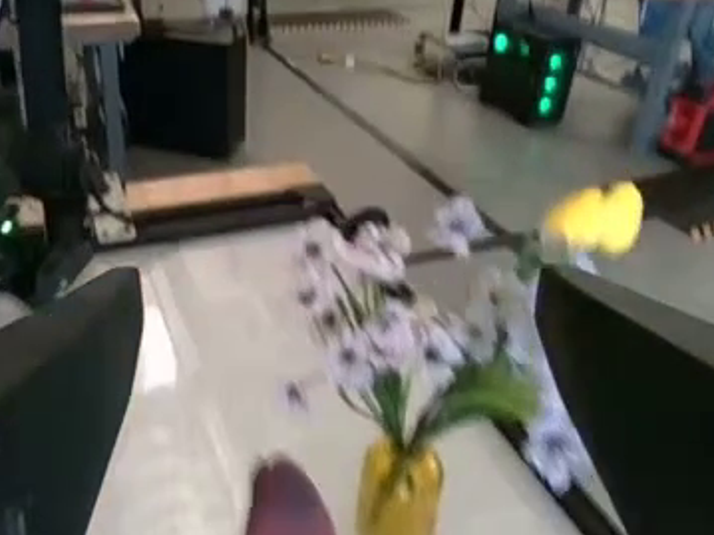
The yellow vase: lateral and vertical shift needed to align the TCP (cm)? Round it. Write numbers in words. eight centimetres right, then thirty-four centimetres down
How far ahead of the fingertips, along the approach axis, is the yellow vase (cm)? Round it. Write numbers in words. twenty-eight centimetres
